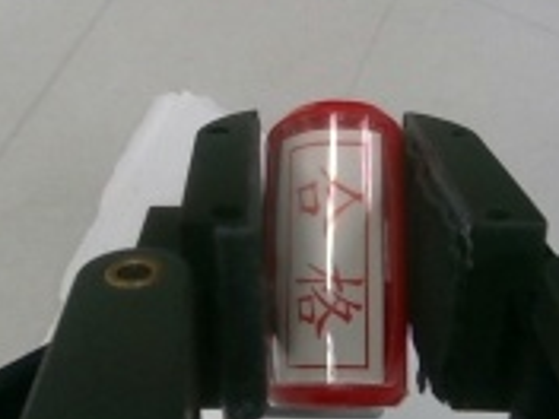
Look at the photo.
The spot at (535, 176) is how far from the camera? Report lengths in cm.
About 23.6 cm.
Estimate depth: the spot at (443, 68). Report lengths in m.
Maybe 0.252 m.
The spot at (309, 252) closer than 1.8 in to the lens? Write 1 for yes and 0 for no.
0
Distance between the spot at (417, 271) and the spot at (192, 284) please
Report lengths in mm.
It comes to 37 mm.
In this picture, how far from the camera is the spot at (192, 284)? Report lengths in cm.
I'd estimate 8.0 cm.
